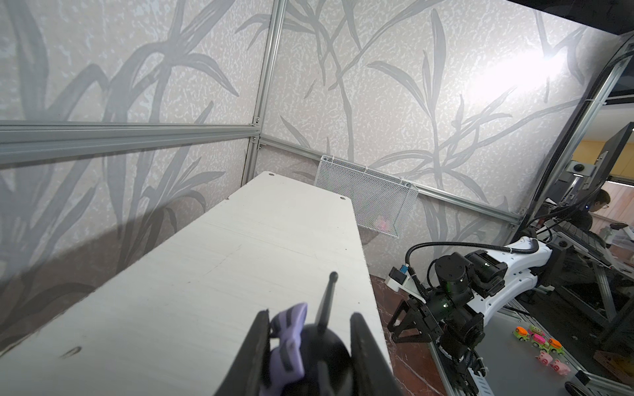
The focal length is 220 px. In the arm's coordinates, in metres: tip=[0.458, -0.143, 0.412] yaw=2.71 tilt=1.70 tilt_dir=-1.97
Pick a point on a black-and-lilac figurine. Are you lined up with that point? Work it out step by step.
Black-and-lilac figurine: pixel (291, 339)
Spot straight below the gripper: (314, 325)
Gap right in the image ≈ -0.010 m
Gap up in the image ≈ -0.014 m
Image right, in the arm's axes = (cos(yaw), sin(yaw)) = (cos(2.71), sin(2.71)) = (-0.908, 0.418)
Image up, in the arm's axes = (-sin(yaw), cos(yaw)) = (-0.418, -0.908)
Move = gap right × image right + gap up × image up = -0.010 × (-0.908, 0.418) + (-0.014) × (-0.418, -0.908) = (0.015, 0.009) m
Goal = tip + move = (0.458, -0.143) + (0.015, 0.009) = (0.473, -0.134) m
Length of the move = √(0.015² + 0.009²) = 0.017 m
Lined up (within 0.02 m)? 0.017 < 0.02, so yes
